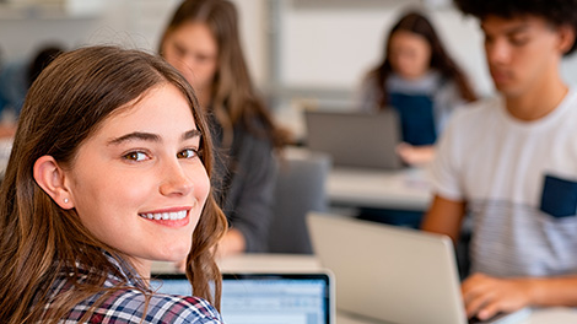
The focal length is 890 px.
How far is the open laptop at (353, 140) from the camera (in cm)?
352.1
